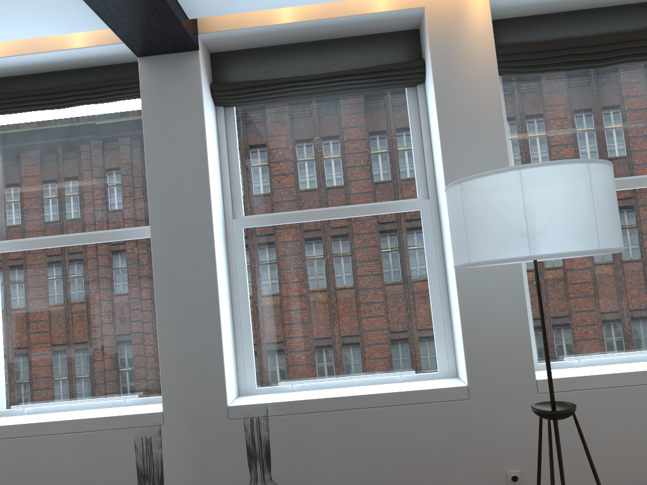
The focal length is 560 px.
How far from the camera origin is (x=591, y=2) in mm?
3628

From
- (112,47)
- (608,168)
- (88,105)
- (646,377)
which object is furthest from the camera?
(88,105)

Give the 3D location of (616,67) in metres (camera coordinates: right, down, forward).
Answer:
(1.96, -1.17, 3.76)

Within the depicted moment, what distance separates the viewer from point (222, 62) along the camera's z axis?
3.82 m

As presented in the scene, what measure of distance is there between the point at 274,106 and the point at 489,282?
1.85 m

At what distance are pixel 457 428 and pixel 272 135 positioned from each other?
2.23 meters

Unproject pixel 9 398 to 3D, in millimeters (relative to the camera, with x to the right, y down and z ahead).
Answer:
(-2123, 1056, 3784)

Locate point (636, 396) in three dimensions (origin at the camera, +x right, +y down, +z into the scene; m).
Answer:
(1.81, 0.89, 3.24)

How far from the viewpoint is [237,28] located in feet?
11.6

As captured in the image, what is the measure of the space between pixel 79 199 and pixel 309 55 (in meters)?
1.87

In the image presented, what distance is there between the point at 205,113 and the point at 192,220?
68 centimetres

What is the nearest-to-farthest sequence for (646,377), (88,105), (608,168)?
1. (608,168)
2. (646,377)
3. (88,105)

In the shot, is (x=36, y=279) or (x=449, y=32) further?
(x=36, y=279)

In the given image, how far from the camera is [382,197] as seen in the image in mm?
3779

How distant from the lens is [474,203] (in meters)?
2.28

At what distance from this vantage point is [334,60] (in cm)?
377

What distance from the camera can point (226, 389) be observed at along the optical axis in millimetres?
3377

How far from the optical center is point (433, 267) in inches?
145

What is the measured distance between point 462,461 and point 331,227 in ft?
5.39

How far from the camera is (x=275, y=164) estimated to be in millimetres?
3838

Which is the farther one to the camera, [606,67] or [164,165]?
[606,67]

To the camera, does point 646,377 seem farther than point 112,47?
No

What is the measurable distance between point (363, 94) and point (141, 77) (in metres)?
1.46
